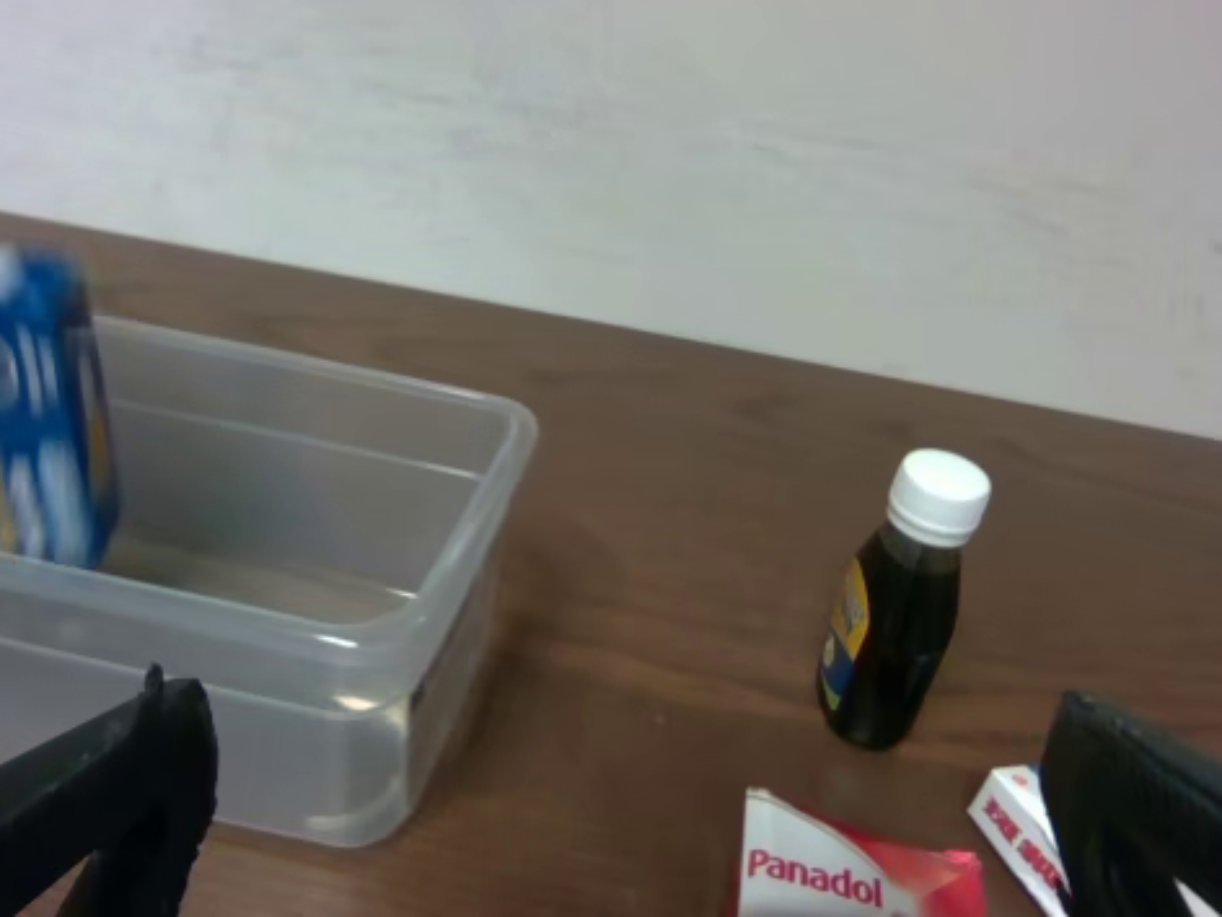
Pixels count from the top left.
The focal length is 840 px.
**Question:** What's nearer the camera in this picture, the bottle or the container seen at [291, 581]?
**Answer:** The bottle.

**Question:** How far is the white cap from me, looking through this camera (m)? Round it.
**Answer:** 0.27 m.

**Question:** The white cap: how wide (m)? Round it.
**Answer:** 0.03 m.

